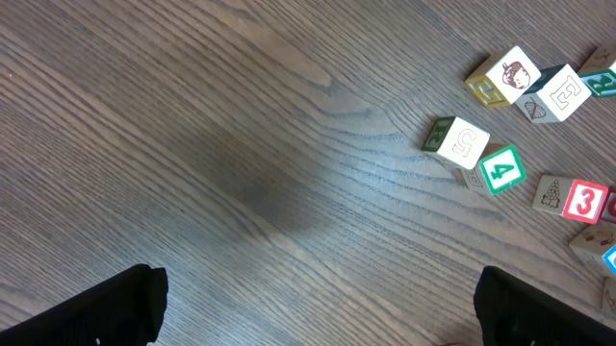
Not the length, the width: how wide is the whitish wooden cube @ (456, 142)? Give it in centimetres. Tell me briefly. The span of the whitish wooden cube @ (456, 142) from edge to edge is 3.9 centimetres.
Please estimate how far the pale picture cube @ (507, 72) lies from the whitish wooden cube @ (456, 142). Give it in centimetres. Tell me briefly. From the pale picture cube @ (507, 72) to the whitish wooden cube @ (456, 142) it is 6.2 centimetres.
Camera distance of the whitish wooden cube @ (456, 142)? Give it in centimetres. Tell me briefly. In this image, the depth of the whitish wooden cube @ (456, 142) is roughly 22.5 centimetres.
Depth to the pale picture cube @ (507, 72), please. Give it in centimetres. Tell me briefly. The range from the camera to the pale picture cube @ (507, 72) is 22.2 centimetres.
